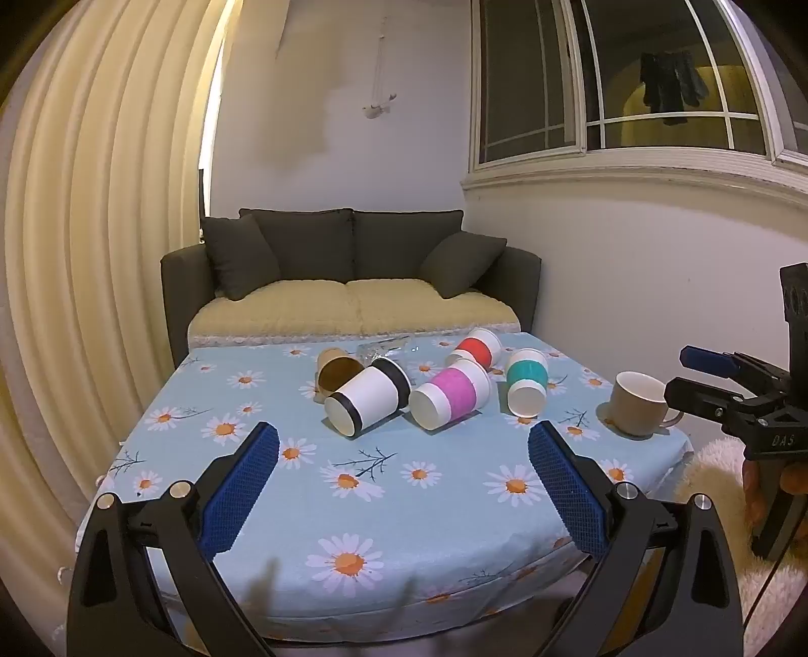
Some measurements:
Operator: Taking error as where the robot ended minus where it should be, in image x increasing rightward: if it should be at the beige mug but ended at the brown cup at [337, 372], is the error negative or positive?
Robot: negative
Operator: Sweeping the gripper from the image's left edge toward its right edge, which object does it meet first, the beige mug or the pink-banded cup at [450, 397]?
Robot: the pink-banded cup
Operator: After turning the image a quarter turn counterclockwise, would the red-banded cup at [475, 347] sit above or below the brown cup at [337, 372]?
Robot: above
